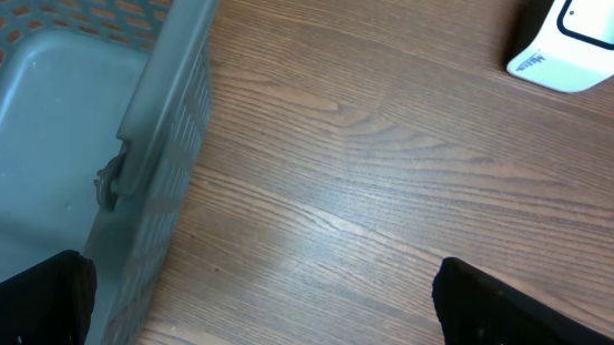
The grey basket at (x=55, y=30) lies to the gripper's left.
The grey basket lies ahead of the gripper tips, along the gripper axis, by 13.5 inches.
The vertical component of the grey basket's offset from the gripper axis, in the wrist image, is 0.5 inches up.
